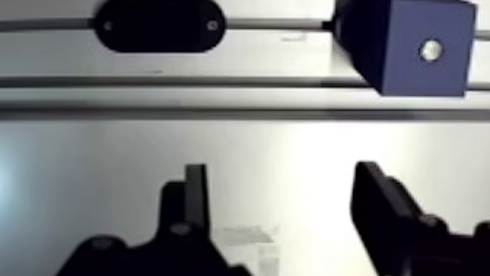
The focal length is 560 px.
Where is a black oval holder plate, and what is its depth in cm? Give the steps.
Location: (145, 22)
Edges: (94, 24), (225, 24)
Apparent size = 225 − 94 = 131 px
True size ≈ 10.4 cm
Depth = focal length × true size / apparent size = 560 × 10.4 / 131 = 44.5 cm
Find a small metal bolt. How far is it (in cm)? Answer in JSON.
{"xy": [430, 51], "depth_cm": 38.9}
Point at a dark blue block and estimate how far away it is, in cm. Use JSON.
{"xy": [406, 28], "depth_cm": 38.1}
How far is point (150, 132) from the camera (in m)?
0.474
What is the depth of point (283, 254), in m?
0.528
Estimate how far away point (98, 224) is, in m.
0.510
